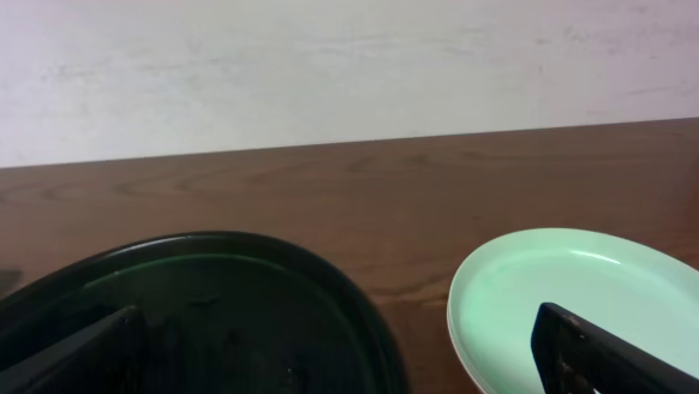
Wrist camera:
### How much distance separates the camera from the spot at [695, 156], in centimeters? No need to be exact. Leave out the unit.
51

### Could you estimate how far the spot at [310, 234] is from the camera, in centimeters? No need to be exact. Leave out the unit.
42

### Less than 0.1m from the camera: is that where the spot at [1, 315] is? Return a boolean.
false

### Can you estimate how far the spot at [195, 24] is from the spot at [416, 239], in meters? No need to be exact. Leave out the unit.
0.44

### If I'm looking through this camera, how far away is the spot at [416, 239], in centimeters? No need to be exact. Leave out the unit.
40

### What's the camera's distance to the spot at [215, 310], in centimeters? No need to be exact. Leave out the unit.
31

